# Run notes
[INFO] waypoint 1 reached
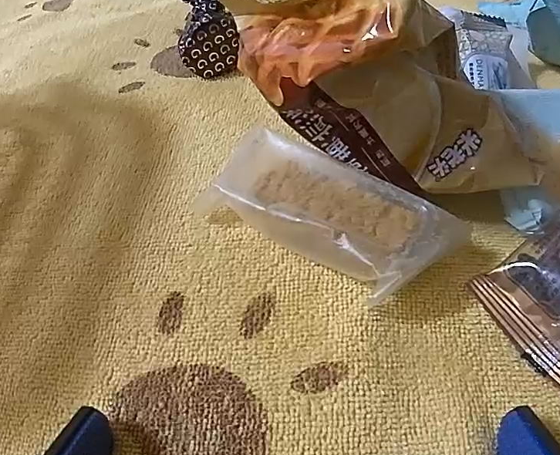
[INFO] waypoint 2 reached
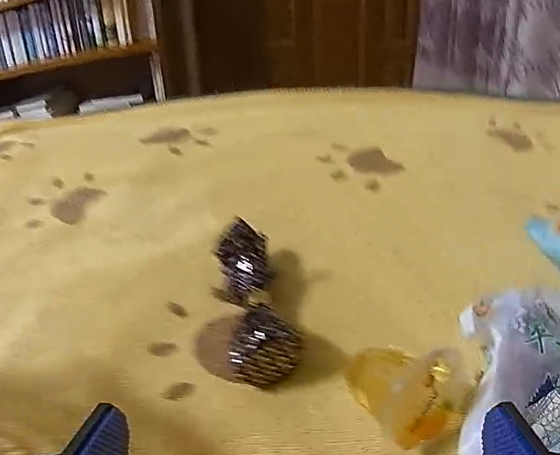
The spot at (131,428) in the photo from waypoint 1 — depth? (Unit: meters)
0.109 m

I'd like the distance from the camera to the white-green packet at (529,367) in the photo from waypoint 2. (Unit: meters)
0.167 m

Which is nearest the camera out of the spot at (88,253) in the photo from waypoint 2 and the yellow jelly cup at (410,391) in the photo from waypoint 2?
the yellow jelly cup at (410,391) in the photo from waypoint 2

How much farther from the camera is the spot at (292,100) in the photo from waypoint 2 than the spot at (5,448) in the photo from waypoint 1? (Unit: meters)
0.349 m

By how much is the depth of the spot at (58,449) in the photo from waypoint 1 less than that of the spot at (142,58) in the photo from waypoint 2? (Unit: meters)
1.482 m

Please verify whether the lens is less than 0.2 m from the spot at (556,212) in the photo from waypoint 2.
nope

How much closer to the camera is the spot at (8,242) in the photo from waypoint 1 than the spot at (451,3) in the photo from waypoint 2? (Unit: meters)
1.071 m

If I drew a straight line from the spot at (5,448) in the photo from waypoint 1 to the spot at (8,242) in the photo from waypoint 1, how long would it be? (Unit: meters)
0.079 m

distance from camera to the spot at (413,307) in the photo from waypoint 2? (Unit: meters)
0.239 m

